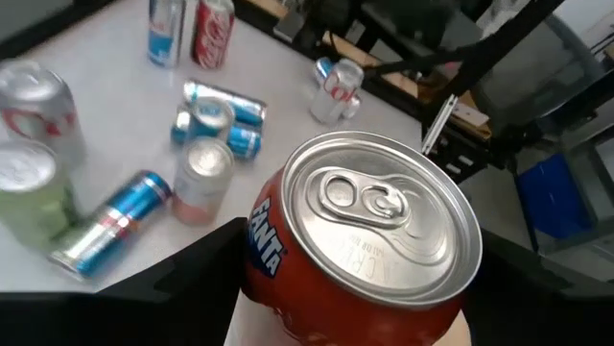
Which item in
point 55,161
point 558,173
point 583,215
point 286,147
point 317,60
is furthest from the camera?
point 558,173

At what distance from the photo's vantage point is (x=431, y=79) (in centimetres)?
96.7

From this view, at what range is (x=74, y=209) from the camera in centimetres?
32.8

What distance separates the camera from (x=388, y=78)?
0.881 meters

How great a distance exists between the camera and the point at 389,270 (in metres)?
0.074

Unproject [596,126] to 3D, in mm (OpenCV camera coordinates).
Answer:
(2354, -409, 2525)

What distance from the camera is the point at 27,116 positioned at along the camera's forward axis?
0.311 metres

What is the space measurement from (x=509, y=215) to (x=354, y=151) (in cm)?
280.0

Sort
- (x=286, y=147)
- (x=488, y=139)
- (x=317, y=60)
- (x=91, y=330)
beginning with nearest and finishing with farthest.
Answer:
(x=91, y=330) < (x=286, y=147) < (x=317, y=60) < (x=488, y=139)

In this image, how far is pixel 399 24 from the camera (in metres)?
0.968

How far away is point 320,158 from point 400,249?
0.033 m

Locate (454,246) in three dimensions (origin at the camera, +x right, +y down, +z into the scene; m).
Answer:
(0.039, 0.019, 0.083)

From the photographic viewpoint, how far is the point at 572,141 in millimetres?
2658

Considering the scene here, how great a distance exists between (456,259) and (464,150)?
2.899ft

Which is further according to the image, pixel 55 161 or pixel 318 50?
pixel 318 50

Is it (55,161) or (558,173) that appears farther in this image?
(558,173)

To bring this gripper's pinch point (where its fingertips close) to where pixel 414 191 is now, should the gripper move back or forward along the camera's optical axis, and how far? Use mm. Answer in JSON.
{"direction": "back", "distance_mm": 20}

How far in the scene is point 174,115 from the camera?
20.16 inches

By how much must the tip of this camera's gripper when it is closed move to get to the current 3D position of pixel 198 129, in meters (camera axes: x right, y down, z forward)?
(-0.144, -0.075, 0.261)

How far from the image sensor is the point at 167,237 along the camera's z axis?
1.340 ft

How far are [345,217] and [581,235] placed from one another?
9.065ft

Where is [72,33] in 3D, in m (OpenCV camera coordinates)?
(-0.395, -0.238, 0.511)

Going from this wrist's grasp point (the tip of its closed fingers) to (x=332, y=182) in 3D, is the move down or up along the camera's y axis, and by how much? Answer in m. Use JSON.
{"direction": "up", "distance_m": 0.017}

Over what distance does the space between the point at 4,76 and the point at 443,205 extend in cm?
41.4

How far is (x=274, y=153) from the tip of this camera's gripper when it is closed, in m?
0.462

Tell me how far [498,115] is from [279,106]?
3.577 ft

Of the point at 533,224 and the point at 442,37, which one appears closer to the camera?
the point at 442,37
